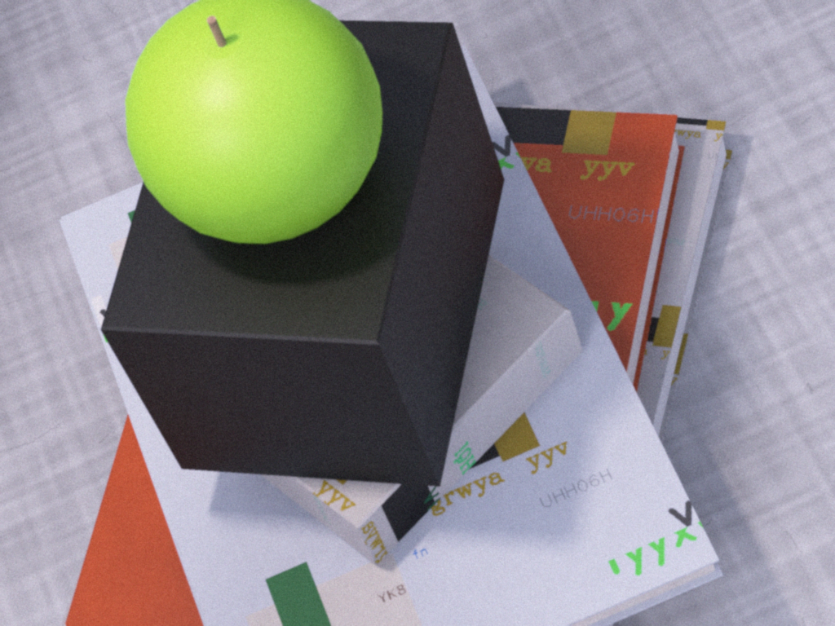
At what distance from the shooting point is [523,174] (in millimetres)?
889

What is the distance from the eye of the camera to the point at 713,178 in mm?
917

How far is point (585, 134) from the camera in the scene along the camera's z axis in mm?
905

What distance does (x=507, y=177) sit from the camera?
2.920 feet

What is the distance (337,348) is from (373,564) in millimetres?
102

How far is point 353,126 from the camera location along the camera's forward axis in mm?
729

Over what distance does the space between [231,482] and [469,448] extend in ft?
0.250

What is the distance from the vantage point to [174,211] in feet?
2.430

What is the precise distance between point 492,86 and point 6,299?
18.3cm

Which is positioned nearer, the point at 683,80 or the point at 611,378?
the point at 611,378

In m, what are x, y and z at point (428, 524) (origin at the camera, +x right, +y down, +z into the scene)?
(0.003, 0.062, 0.828)

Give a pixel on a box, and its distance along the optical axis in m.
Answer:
(328, 301), 0.751 m

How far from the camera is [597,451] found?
82.9cm

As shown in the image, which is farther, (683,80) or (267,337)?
(683,80)

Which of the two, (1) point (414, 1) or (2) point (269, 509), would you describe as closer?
(2) point (269, 509)

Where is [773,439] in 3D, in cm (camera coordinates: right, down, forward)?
(11.1, 3.9, 87.1)

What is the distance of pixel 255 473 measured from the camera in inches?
32.28

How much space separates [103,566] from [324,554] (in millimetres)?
74
